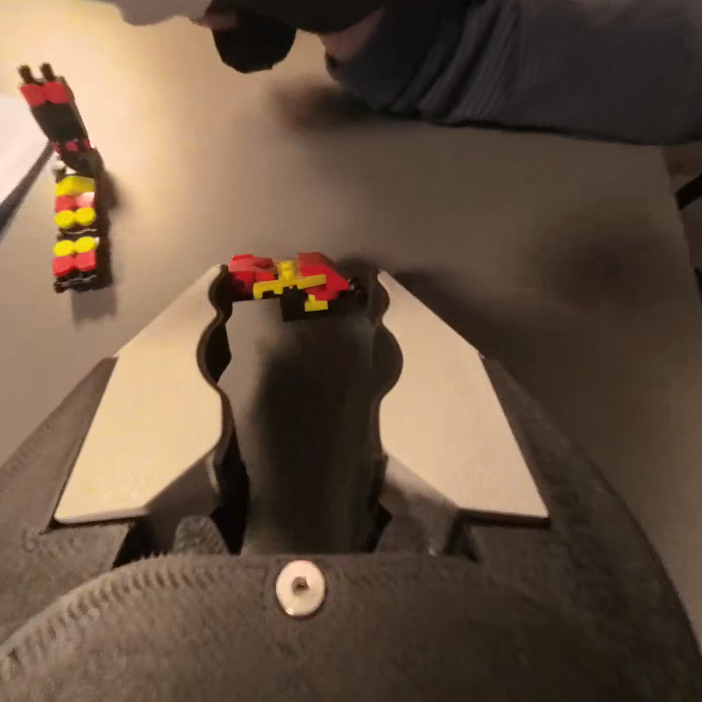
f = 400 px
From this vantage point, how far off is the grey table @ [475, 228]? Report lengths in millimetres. 191 millimetres
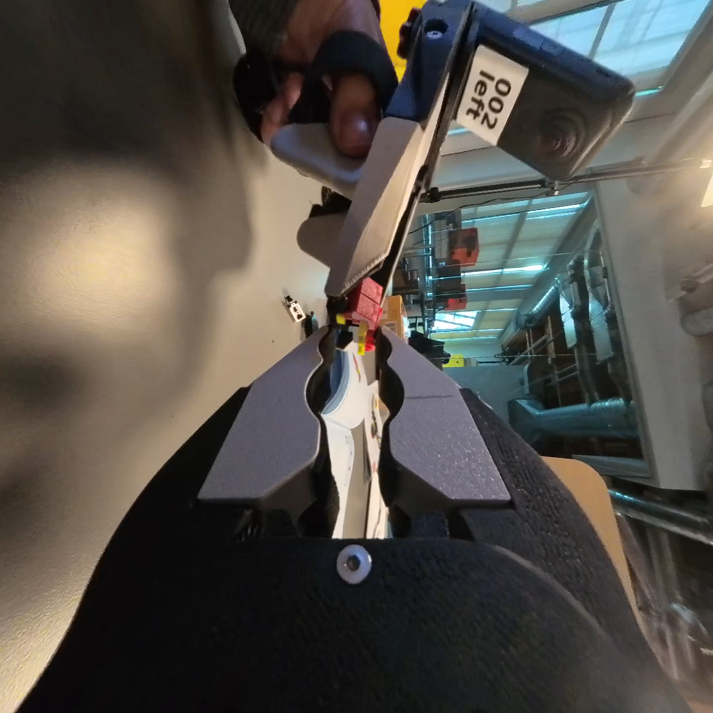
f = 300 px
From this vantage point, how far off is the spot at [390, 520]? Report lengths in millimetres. 582 millimetres
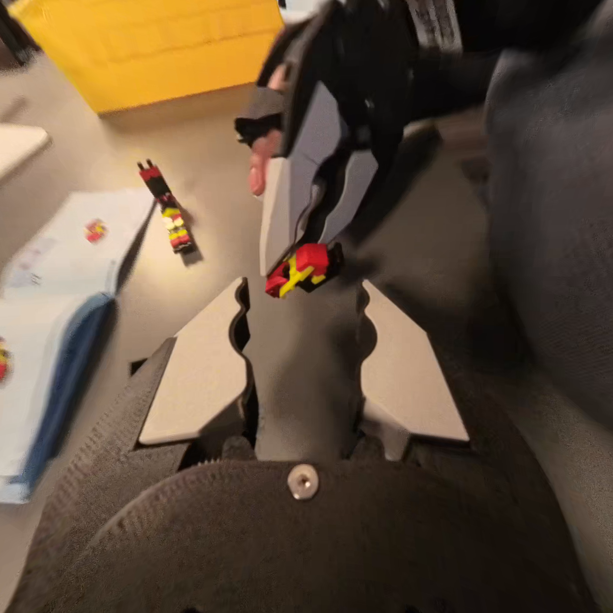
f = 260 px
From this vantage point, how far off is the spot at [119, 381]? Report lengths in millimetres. 175 millimetres
